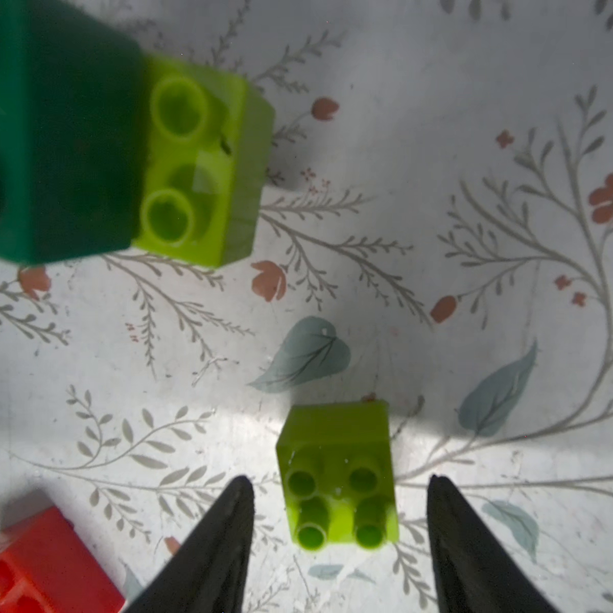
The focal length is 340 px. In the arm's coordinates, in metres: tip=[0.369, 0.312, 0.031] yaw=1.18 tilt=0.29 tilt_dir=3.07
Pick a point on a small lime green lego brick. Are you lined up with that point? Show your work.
Small lime green lego brick: at (335, 467)
Spot straight below the gripper: (346, 497)
Error right in the picture ≈ -0.003 m
Error up in the picture ≈ 0.011 m
Picture right, in the arm's axes = (cos(yaw), sin(yaw)) = (cos(1.18), sin(1.18)) = (0.381, 0.925)
Picture up, in the arm's axes = (-sin(yaw), cos(yaw)) = (-0.925, 0.381)
Move = error right × picture right + error up × picture up = -0.003 × (0.381, 0.925) + 0.011 × (-0.925, 0.381) = (-0.011, 0.001) m
Goal = tip + move = (0.369, 0.312) + (-0.011, 0.001) = (0.358, 0.313) m
Length of the move = √((-0.011)² + 0.001²) = 0.011 m
Lined up (within 0.02 m)? 0.011 < 0.02, so yes
